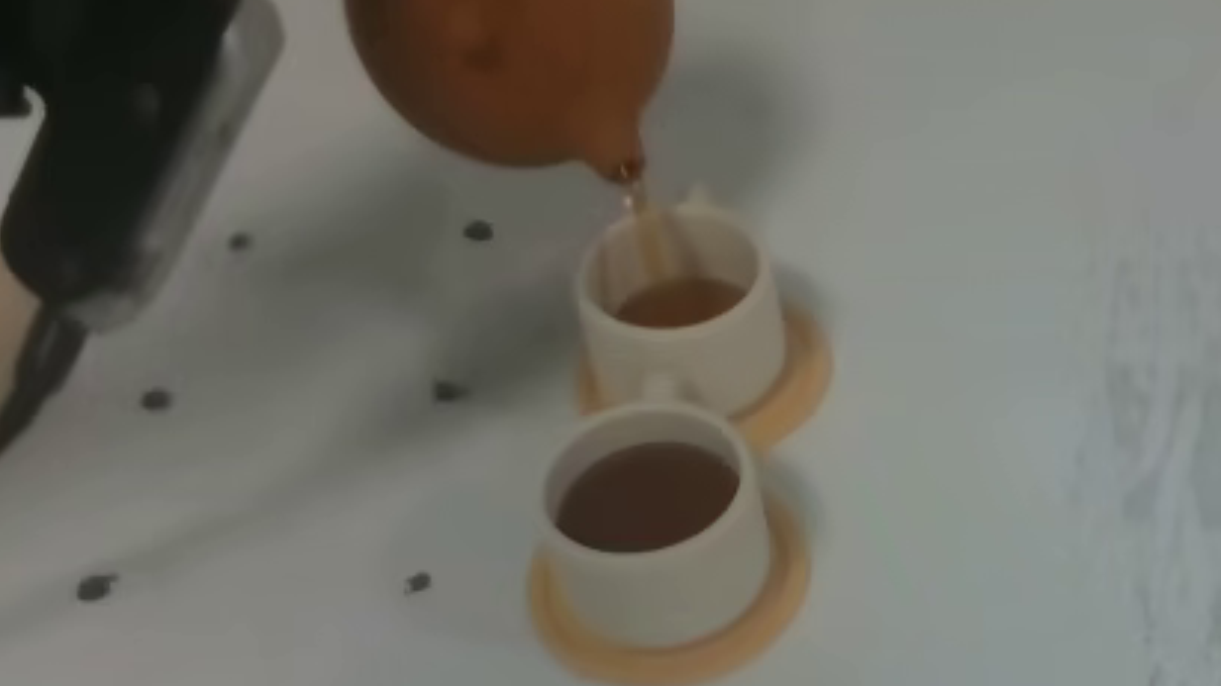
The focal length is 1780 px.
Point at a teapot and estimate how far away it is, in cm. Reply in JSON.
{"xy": [512, 1], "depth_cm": 38.7}
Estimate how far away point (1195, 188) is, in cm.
55.5
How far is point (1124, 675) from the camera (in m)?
0.437
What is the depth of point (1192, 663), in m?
0.437
